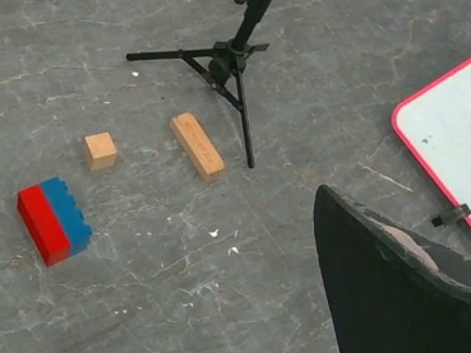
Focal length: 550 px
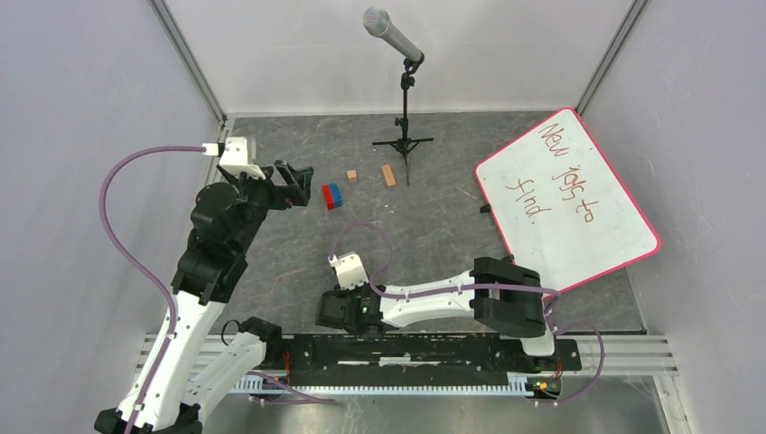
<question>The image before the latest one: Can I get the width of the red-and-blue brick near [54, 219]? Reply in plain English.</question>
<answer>The real-world width of the red-and-blue brick near [54, 219] is close to 4.6 cm.</answer>
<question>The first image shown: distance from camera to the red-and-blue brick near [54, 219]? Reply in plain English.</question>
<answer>The z-distance from the camera to the red-and-blue brick near [54, 219] is 47.3 cm.</answer>
